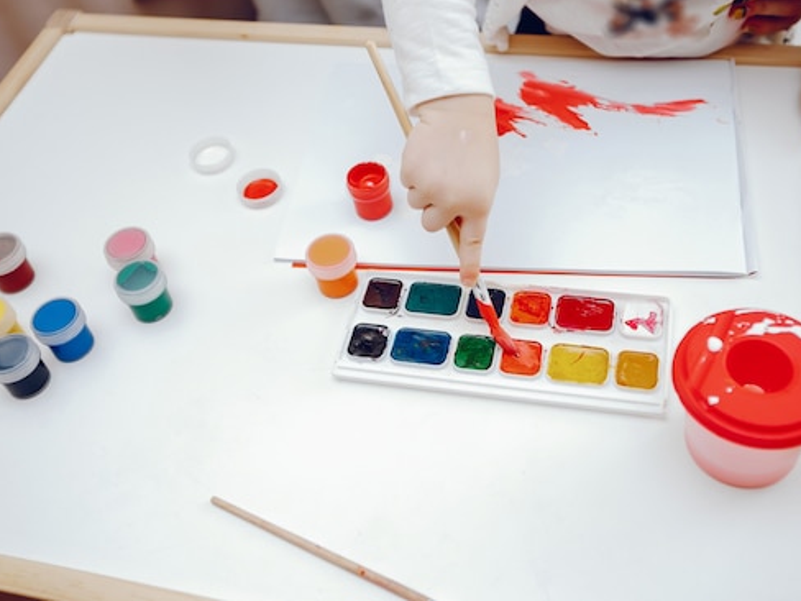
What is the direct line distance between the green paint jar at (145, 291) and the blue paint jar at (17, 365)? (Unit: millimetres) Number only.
83
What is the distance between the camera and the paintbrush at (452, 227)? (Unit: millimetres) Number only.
720
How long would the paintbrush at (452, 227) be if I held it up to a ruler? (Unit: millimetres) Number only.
196
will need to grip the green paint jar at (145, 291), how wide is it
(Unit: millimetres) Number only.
28
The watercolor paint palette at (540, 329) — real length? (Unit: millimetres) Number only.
180
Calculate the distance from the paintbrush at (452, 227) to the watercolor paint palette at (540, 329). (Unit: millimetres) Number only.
77
